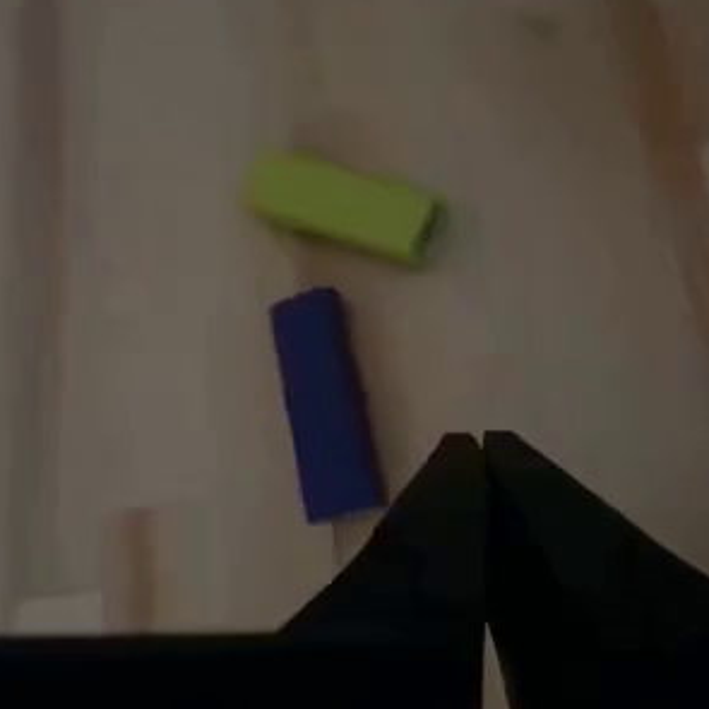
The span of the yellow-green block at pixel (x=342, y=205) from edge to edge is 24 millimetres.
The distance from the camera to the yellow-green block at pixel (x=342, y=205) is 268 millimetres.
